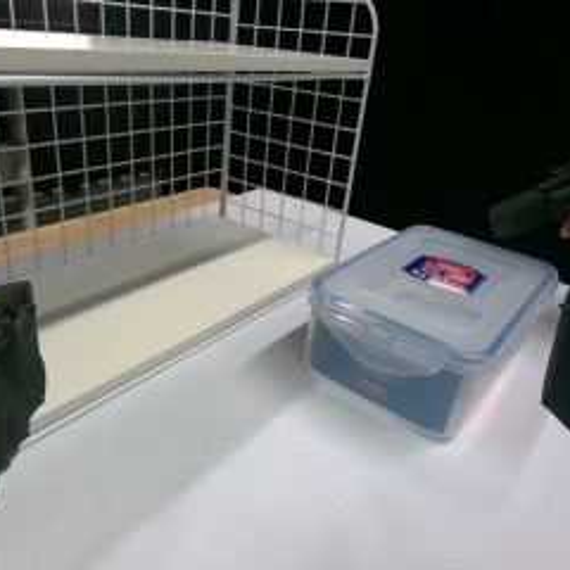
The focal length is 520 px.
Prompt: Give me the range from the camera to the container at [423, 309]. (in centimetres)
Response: In camera coordinates, the container at [423, 309] has a depth of 32.7 centimetres.

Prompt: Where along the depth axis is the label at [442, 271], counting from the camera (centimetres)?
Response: The label at [442, 271] appears at a camera distance of 38.0 centimetres.

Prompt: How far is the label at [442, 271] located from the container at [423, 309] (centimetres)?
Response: A straight line from the label at [442, 271] to the container at [423, 309] would be 6.8 centimetres long.

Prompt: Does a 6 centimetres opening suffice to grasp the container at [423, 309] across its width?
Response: No

